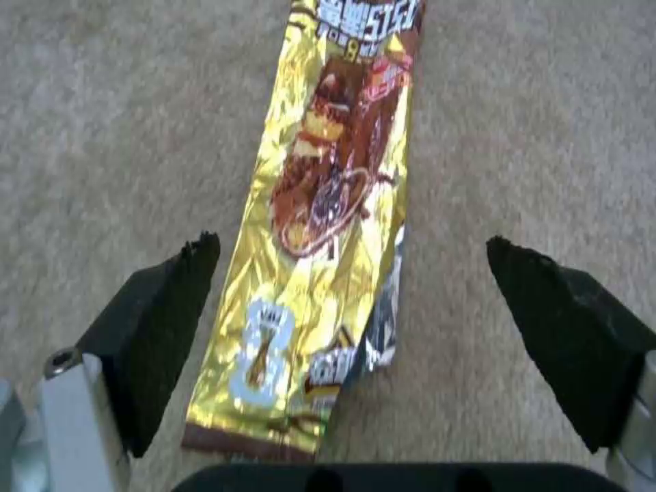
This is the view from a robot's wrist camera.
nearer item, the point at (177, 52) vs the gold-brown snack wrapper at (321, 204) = the gold-brown snack wrapper at (321, 204)
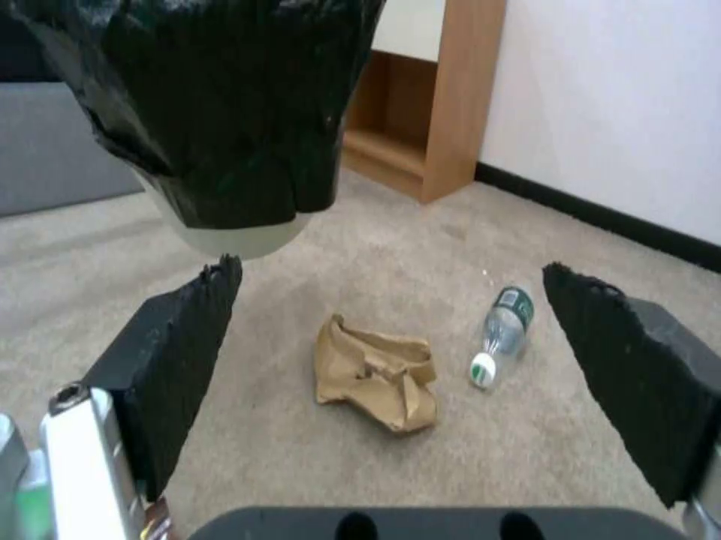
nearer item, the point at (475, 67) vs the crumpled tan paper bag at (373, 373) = the crumpled tan paper bag at (373, 373)
